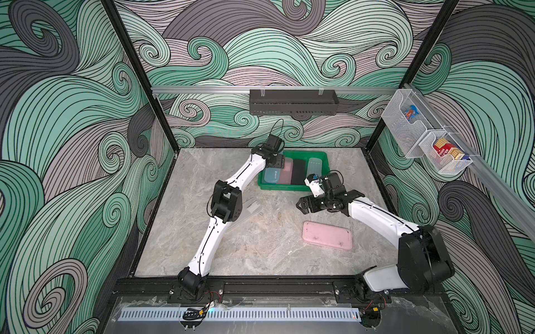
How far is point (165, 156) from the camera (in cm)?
115.7
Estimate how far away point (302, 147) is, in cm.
126.8
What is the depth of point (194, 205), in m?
0.988
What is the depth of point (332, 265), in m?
0.813
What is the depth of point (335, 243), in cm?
84.6
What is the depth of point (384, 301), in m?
0.718
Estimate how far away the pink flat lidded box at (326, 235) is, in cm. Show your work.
Endpoints: (301, 230), (352, 240)
Physical size ≈ 21.4 cm
Size in pixels = √((352 − 301)² + (240 − 230)²) = 52 px
Focal length ≈ 200 px
Depth = focal length × physical size / size in pixels = 200 × 21.4 / 52 = 82.3 cm
